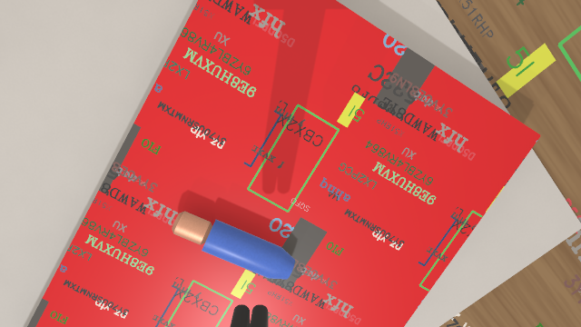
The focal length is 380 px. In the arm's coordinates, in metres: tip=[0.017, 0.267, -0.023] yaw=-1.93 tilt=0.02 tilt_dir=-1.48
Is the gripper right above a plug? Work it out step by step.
Plug: pixel (235, 246)
Where the gripper would land: (257, 273)
Error right in the image: about -0.008 m
Error up in the image: about 0.012 m
Image right, in the arm's axes = (cos(yaw), sin(yaw)) = (cos(-1.93), sin(-1.93)) = (-0.352, -0.936)
Image up, in the arm's axes = (-sin(yaw), cos(yaw)) = (0.936, -0.352)
Move = error right * image right + error up * image up = -0.008 * (-0.352, -0.936) + 0.012 * (0.936, -0.352) = (0.014, 0.003) m
Goal = tip + move = (0.017, 0.267) + (0.014, 0.003) = (0.031, 0.270) m
Distance to move = sqrt(0.014^2 + 0.003^2) = 0.014 m
Lined up (within 0.02 m)? 0.014 < 0.02, so yes
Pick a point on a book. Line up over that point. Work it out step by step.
Book: pixel (290, 173)
Where the gripper would land: (257, 273)
Error right in the image: about 0.014 m
Error up in the image: about 0.037 m
Image right, in the arm's axes = (cos(yaw), sin(yaw)) = (cos(-1.93), sin(-1.93)) = (-0.352, -0.936)
Image up, in the arm's axes = (-sin(yaw), cos(yaw)) = (0.936, -0.352)
Move = error right * image right + error up * image up = 0.014 * (-0.352, -0.936) + 0.037 * (0.936, -0.352) = (0.030, -0.026) m
Goal = tip + move = (0.017, 0.267) + (0.030, -0.026) = (0.047, 0.241) m
Distance to move = sqrt(0.030^2 + (-0.026)^2) = 0.040 m
Lined up before the move (within 0.02 m)? 0.040 >= 0.02, so no
